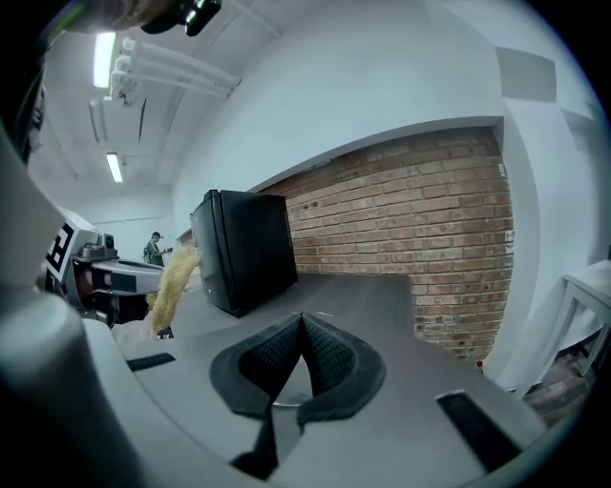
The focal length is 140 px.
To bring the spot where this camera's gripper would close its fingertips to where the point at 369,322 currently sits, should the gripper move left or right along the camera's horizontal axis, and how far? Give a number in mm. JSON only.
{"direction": "right", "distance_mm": 195}

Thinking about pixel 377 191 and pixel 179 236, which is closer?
pixel 377 191

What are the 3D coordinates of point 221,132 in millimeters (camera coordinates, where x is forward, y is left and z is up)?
(1213, 901, 1169)

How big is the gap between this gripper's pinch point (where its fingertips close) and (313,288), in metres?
0.62

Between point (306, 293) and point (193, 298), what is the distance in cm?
67.6

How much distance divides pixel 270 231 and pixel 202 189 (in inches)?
63.17

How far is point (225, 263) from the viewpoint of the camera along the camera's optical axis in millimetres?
479

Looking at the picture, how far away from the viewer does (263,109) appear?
0.85m

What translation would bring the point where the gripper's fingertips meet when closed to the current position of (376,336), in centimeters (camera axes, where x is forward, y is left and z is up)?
(19.4, -18.7, -18.8)

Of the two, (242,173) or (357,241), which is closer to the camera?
(357,241)

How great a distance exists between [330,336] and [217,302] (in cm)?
67.2

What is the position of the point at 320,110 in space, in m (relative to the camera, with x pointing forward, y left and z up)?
(0.622, -0.085, 0.712)

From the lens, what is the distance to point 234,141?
1.09 meters

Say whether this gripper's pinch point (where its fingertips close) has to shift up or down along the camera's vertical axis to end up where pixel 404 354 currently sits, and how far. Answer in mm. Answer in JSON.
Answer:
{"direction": "down", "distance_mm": 187}

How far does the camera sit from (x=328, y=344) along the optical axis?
0.251 ft

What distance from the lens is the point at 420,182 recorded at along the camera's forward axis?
1.793ft

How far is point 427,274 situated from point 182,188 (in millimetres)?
3578

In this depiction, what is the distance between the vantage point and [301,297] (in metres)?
0.61

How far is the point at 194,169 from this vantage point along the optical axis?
1.75 m

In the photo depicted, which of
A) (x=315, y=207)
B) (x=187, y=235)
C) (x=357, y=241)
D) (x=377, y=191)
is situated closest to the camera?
(x=377, y=191)

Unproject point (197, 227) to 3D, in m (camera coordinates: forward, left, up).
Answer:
(0.579, 0.498, 0.063)

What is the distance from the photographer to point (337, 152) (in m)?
0.66

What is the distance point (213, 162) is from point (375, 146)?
1.62 meters

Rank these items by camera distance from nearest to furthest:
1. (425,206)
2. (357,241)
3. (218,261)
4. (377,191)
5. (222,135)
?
(218,261) < (425,206) < (377,191) < (357,241) < (222,135)

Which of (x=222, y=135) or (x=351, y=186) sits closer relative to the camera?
(x=351, y=186)

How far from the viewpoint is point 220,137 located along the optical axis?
123.1cm

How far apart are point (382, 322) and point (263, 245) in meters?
0.53
